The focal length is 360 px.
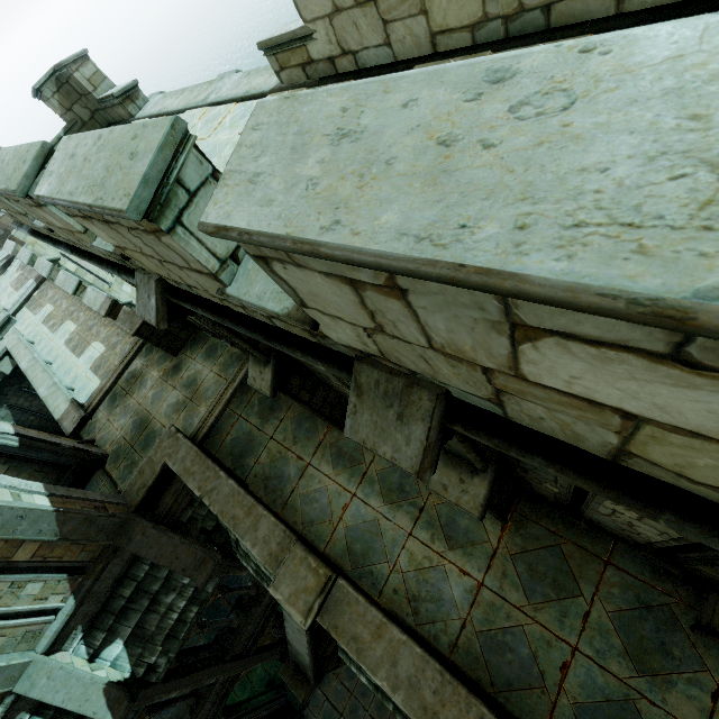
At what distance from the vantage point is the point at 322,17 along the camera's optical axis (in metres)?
4.09

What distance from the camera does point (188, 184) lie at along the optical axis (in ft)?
7.30

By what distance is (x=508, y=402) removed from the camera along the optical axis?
5.35ft

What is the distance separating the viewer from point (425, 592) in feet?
18.9

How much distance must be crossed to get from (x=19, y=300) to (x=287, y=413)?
21.7 meters

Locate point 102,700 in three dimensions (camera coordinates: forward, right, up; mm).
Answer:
(7848, -5604, -7443)

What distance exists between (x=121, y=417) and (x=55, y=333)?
948 cm

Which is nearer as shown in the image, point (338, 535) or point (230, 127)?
point (230, 127)

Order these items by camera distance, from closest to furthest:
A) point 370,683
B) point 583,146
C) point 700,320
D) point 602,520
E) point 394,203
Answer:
1. point 700,320
2. point 583,146
3. point 394,203
4. point 602,520
5. point 370,683

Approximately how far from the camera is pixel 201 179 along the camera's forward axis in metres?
2.28

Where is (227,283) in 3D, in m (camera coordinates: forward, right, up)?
(2.62, -0.96, 0.55)

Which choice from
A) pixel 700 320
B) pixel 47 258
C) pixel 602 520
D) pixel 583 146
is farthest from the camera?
pixel 47 258

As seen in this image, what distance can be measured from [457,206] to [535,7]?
3.64 meters

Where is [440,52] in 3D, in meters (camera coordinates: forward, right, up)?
(3.75, 0.85, 3.21)

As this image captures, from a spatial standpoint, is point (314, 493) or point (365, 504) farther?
point (314, 493)

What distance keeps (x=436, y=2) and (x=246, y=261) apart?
3177 millimetres

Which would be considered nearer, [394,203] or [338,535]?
[394,203]

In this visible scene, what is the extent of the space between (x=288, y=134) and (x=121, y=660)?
12.0 metres

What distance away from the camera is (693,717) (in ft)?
13.4

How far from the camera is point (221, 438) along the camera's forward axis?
30.0ft

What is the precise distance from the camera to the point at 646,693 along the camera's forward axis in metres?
4.32

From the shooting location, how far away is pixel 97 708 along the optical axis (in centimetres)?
781

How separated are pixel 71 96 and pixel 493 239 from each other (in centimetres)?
1219
